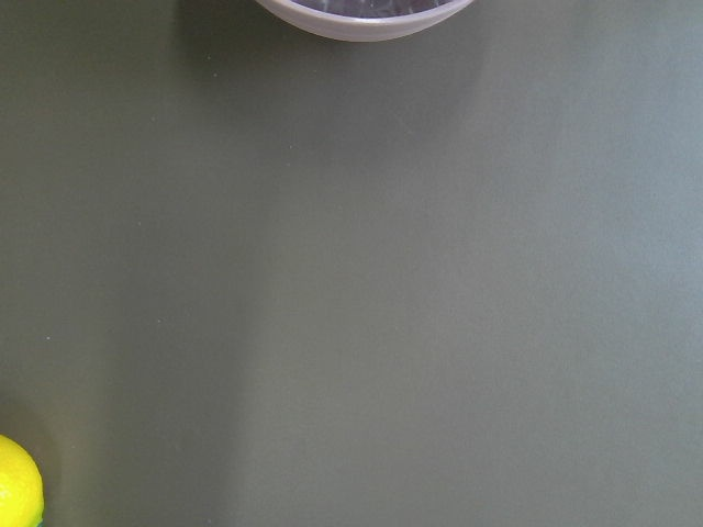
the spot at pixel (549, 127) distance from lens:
0.349 m
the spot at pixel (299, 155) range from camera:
0.339 m
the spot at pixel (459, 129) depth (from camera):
0.345 m
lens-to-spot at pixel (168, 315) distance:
0.337 m
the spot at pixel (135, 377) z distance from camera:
0.337 m
